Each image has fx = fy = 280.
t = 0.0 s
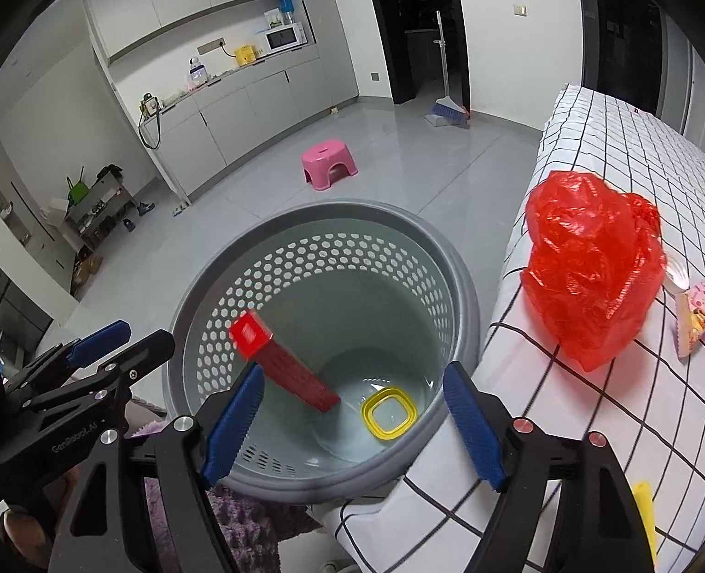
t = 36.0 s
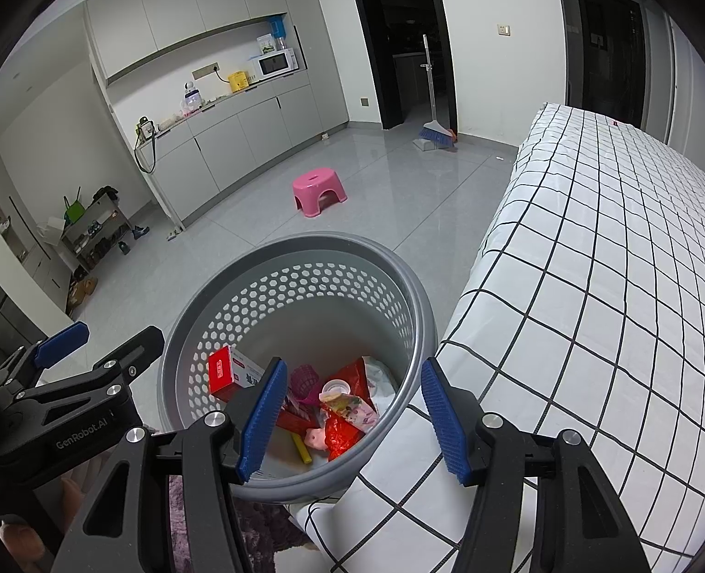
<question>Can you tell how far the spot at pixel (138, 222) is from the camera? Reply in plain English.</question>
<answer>The spot at pixel (138, 222) sits about 2598mm away.</answer>
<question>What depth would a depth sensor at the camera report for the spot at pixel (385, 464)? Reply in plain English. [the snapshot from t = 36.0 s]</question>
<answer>Depth: 123mm.</answer>
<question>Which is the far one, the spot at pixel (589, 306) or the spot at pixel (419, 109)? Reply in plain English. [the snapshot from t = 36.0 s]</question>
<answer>That's the spot at pixel (419, 109).</answer>
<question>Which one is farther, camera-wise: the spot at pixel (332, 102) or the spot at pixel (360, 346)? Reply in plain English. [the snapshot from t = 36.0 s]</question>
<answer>The spot at pixel (332, 102), I'd say.</answer>
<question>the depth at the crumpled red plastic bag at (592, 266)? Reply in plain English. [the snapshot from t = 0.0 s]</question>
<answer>The crumpled red plastic bag at (592, 266) sits about 81mm away.</answer>
